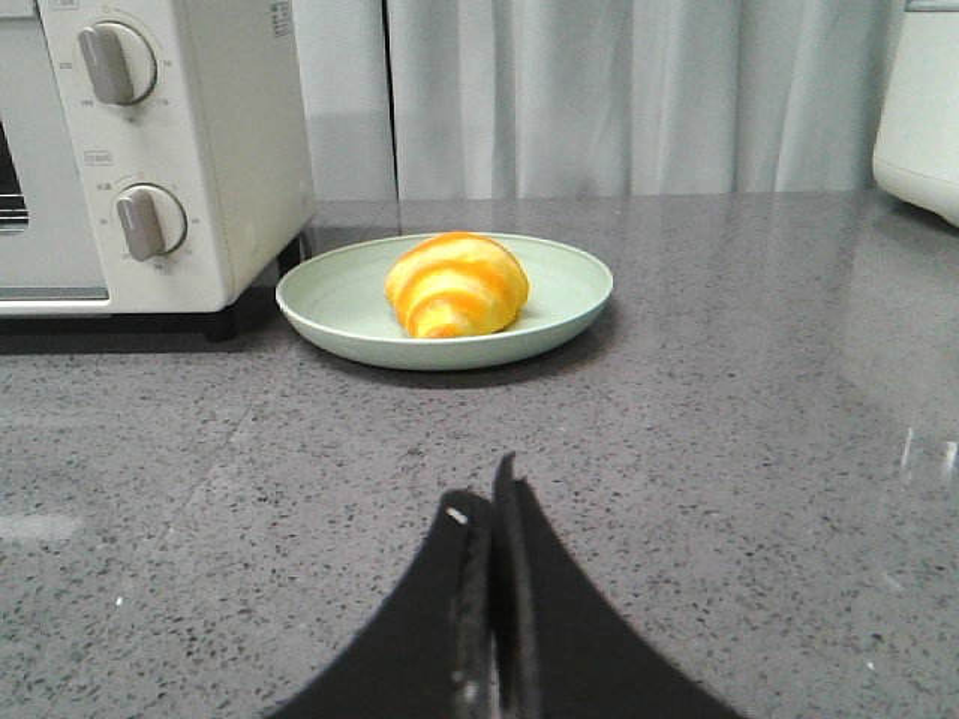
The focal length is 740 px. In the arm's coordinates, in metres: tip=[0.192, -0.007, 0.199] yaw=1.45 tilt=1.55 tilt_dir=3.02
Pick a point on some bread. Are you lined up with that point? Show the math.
Bread: pixel (457, 283)
Where the gripper would land if lowered straight down: below the image
Error right in the image ≈ -0.016 m
Error up in the image ≈ 0.279 m
Image right, in the arm's axes = (cos(yaw), sin(yaw)) = (cos(1.45), sin(1.45)) = (0.121, 0.993)
Image up, in the arm's axes = (-sin(yaw), cos(yaw)) = (-0.993, 0.121)
Move = error right × image right + error up × image up = -0.016 × (0.121, 0.993) + 0.279 × (-0.993, 0.121) = (-0.279, 0.018) m
New position = tip + move = (0.192, -0.007) + (-0.279, 0.018) = (-0.087, 0.011) m
Distance to move = √((-0.279)² + 0.018²) = 0.280 m
Lined up (within 0.02 m)? 0.280 ≥ 0.02, so no
